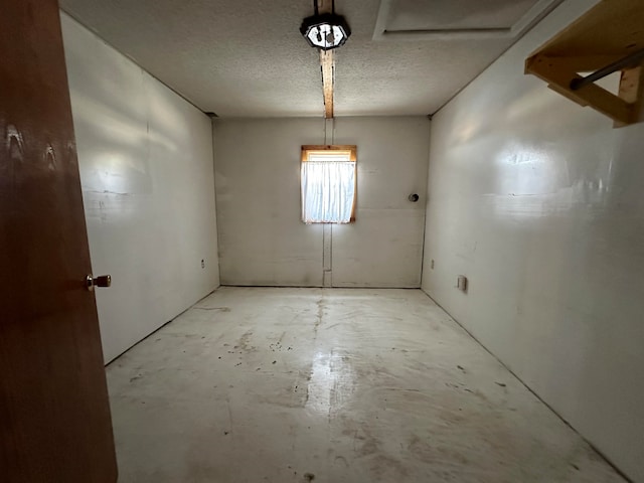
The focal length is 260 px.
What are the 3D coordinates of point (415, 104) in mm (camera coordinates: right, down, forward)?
(1057, -1560, 2965)

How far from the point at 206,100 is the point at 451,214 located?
9.63 feet

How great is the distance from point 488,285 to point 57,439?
250cm

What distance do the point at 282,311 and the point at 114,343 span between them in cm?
146

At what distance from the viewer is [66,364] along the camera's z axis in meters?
0.79

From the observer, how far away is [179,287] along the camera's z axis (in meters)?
2.79

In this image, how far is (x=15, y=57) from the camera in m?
0.65

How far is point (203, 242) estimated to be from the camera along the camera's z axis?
10.9 feet

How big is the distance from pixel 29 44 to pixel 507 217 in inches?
95.6

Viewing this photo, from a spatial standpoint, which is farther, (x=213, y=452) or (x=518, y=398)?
(x=518, y=398)

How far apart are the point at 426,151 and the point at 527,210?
2045 mm

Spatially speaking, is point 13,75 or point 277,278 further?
point 277,278

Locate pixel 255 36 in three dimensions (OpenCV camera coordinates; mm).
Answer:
(-445, -1361, 1734)

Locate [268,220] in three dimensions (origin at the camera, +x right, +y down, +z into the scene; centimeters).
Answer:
(-76, -29, 368)

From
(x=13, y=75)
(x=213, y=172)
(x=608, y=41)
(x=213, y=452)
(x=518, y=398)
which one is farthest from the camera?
(x=213, y=172)

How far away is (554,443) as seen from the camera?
4.17 feet

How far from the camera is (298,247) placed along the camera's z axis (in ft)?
12.2

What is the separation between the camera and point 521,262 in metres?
1.73

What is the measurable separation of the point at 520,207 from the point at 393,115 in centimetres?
219

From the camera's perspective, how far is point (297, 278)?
3785 mm

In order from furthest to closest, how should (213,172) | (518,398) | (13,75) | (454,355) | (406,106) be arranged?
1. (213,172)
2. (406,106)
3. (454,355)
4. (518,398)
5. (13,75)

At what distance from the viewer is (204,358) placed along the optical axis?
198 cm

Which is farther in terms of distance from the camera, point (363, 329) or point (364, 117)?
point (364, 117)
